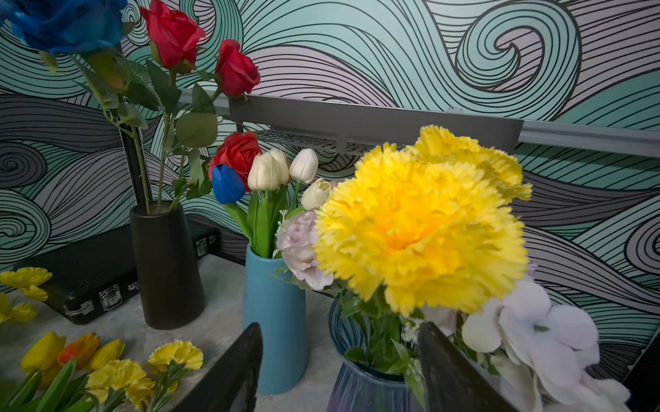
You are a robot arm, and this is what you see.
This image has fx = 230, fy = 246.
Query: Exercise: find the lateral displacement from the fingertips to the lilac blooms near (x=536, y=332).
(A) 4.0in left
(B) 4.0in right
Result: (B)
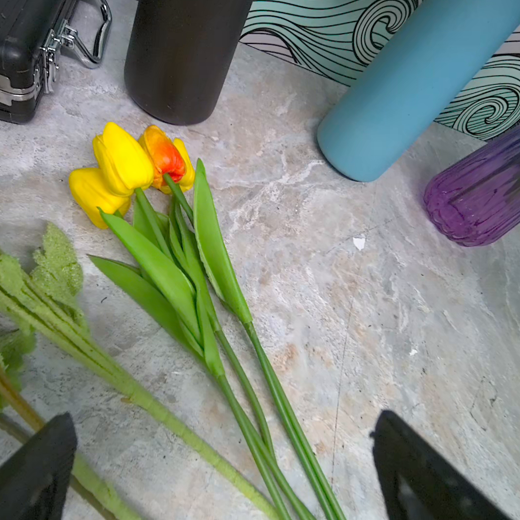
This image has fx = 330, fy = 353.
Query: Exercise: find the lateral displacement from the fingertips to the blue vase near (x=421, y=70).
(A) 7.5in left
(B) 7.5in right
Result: (B)
